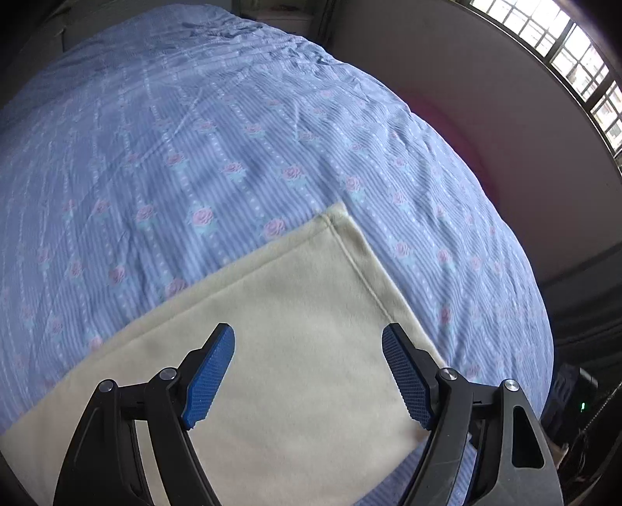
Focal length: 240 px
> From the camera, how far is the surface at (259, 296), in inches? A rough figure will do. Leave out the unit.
7
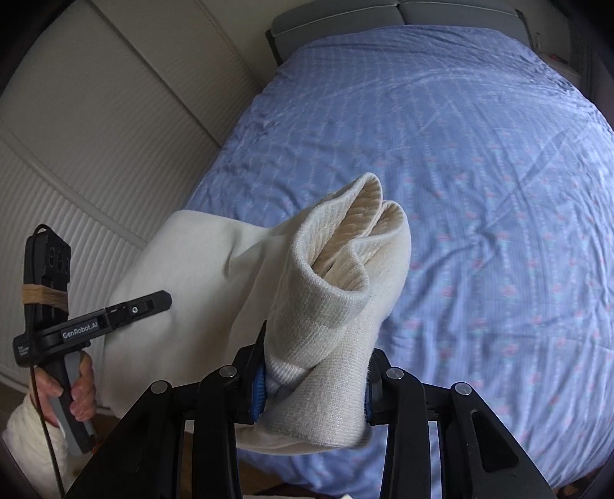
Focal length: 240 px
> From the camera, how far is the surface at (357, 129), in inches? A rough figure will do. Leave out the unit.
20
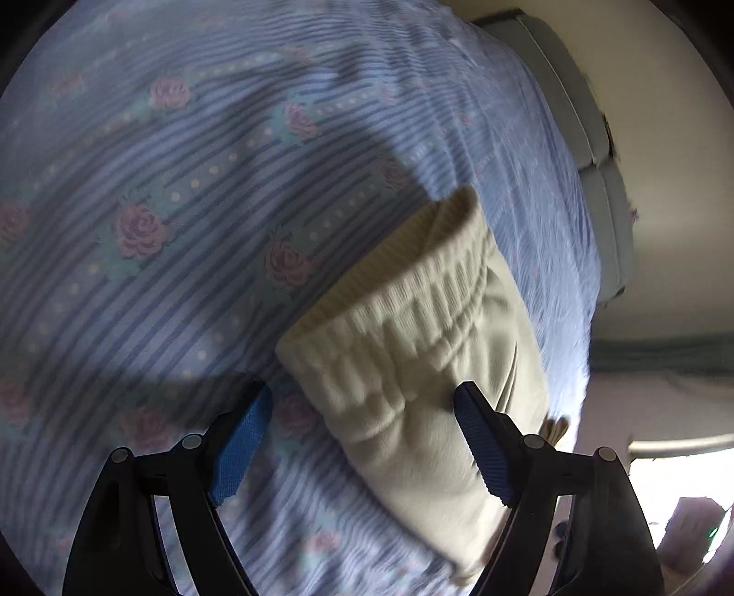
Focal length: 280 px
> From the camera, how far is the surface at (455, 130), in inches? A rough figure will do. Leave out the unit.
8
